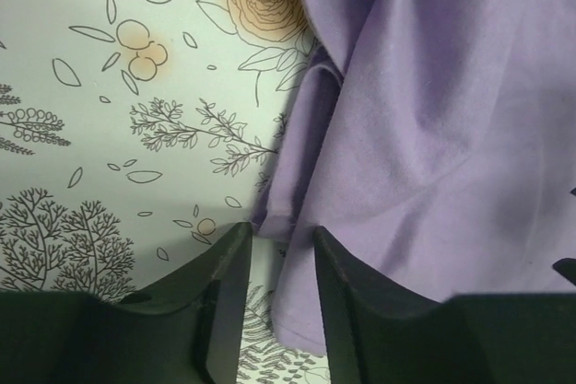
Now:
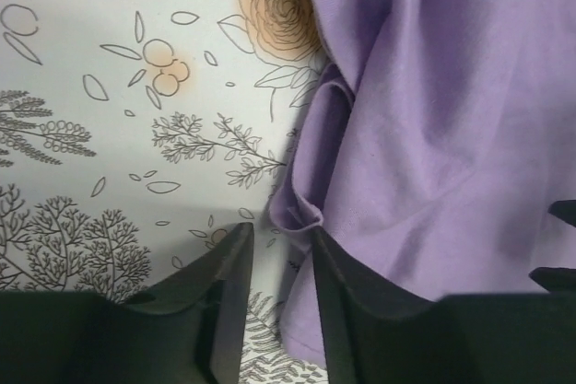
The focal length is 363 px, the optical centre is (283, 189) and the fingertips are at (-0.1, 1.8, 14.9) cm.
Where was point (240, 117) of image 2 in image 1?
[223, 102]
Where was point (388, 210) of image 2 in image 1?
[378, 196]
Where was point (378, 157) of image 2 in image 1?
[367, 143]
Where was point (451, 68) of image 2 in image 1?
[445, 48]
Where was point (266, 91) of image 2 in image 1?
[251, 74]
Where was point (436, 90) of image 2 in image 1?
[430, 71]
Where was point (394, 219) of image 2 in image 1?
[386, 205]
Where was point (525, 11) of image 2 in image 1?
out of view
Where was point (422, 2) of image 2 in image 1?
out of view
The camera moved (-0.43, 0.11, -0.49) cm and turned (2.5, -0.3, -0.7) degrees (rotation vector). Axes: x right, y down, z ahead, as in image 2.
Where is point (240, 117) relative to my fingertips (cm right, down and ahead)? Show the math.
Match in image 1: (223, 102)
Lens distortion: small
With the camera's turn undone = (223, 102) rotated by (-2.5, 0.3, 0.7) degrees = (226, 118)
Disparity in x = 226 - 240 = -14 px
Pixels from centre = 226 - 283 = -57 px
Depth = (focal length * move right - pixels from centre * move ahead) / disparity = (363 * (-0.43) - (-57) * (-0.49)) / (-14) = (-156.09 - 27.93) / (-14) = -184.02 / (-14) = 13.1 cm
Right of the camera = (x - centre x) * depth / focal length = (240 - 283) * 13.1 / 363 = -1.6 cm
Down from the camera = (y - centre y) * depth / focal length = (117 - 189) * 13.1 / 363 = -2.6 cm
From the fingertips = (right, down, depth) - fingertips = (-1.6, -2.6, 13.1) - (-0.1, 1.8, 14.9) = (-1.5, -4.4, -1.8) cm
Between the fingers? no
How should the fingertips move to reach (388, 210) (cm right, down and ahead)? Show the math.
Match in image 1: (378, 196)
Lens distortion: small
With the camera's turn undone = (378, 196) rotated by (-2.5, 0.3, 0.7) degrees = (380, 213)
Disparity in x = 380 - 388 = -8 px, too small to triangulate
Depth by eye: about 15.3 cm
Right of the camera = (x - centre x) * depth / focal length = (388 - 283) * 15.3 / 363 = 4.4 cm
Down from the camera = (y - centre y) * depth / focal length = (210 - 189) * 15.3 / 363 = 0.9 cm
From the fingertips = (right, down, depth) - fingertips = (4.4, 0.9, 15.3) - (-0.1, 1.8, 14.9) = (4.5, -0.9, 0.4) cm
Between the fingers? maybe
